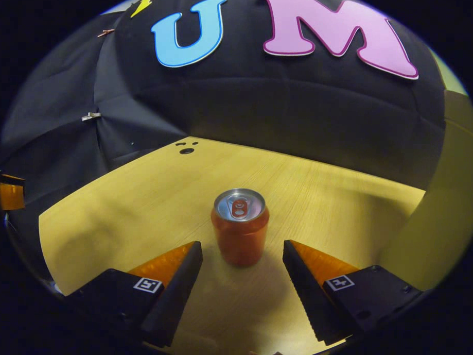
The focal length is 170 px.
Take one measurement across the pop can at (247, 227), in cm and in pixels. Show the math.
Physical size: about 5.6 cm
Edges: (213, 227), (267, 227)
Size in pixels = 267 - 213 = 54 px
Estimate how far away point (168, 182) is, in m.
0.411
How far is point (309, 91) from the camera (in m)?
0.322
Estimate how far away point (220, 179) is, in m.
0.422
